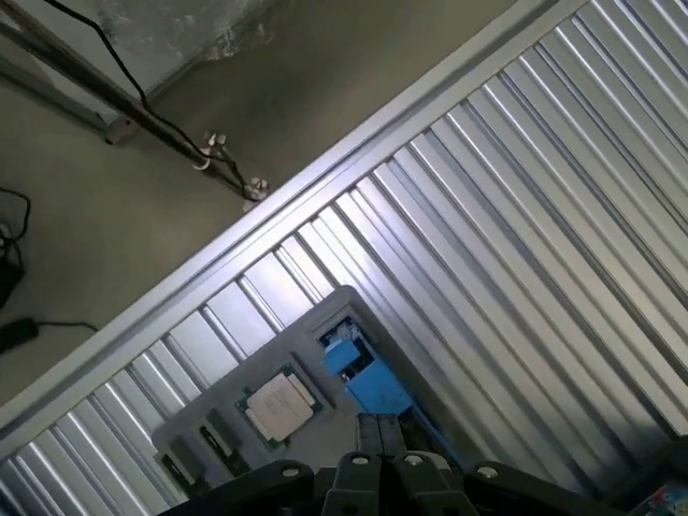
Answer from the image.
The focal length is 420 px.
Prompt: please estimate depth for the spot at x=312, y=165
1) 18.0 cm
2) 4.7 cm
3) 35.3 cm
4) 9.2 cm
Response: 3

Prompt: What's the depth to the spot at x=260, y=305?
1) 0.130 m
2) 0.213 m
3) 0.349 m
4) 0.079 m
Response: 3

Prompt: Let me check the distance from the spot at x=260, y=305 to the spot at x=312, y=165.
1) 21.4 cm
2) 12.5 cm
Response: 2

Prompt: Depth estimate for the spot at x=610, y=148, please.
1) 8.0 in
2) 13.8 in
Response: 2

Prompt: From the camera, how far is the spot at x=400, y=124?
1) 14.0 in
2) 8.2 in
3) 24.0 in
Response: 1

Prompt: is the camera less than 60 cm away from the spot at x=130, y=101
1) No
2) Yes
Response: 2

